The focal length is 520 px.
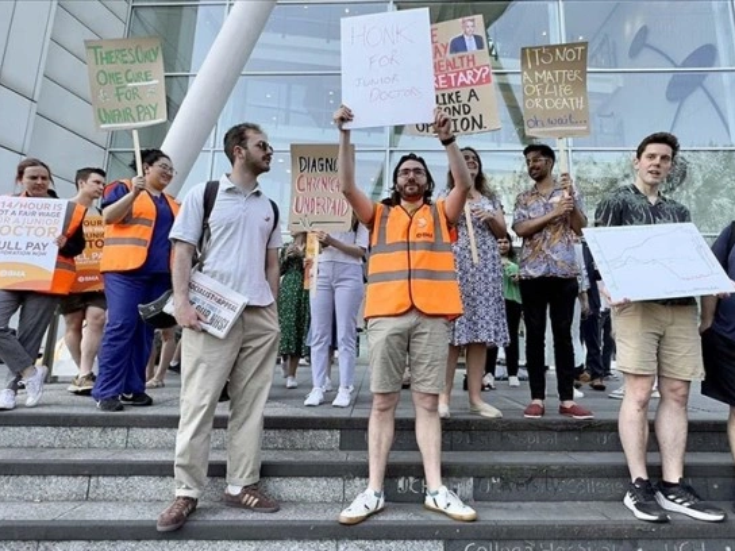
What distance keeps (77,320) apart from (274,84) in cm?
863

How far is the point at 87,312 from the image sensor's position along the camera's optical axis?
517 centimetres

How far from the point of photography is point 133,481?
3.31 metres

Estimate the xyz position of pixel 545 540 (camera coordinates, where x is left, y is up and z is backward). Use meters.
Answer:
(-0.96, -1.43, -2.74)

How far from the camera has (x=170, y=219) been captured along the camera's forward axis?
4573 mm

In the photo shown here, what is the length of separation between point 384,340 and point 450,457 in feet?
3.60

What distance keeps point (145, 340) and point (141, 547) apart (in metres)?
1.95

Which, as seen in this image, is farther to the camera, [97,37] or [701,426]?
[97,37]

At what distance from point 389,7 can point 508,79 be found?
3.38 metres

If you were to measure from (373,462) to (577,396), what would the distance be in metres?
3.20

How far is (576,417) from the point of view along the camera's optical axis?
143 inches

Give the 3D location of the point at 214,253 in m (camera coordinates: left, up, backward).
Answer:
(0.89, 0.13, -3.14)

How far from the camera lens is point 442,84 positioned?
4682 millimetres

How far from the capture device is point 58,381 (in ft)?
19.3

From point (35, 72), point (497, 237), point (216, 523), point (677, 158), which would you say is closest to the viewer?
point (216, 523)

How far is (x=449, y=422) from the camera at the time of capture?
365cm

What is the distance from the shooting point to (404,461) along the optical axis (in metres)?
3.27

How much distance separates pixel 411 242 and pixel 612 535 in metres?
1.94

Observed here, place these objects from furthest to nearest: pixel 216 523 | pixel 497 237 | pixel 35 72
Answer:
pixel 35 72 → pixel 497 237 → pixel 216 523

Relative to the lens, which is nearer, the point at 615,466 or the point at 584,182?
the point at 615,466

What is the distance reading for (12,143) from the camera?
10003mm

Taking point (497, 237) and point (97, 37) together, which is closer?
point (497, 237)

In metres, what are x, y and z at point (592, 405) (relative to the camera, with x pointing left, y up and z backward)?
(-2.07, -1.20, -4.64)
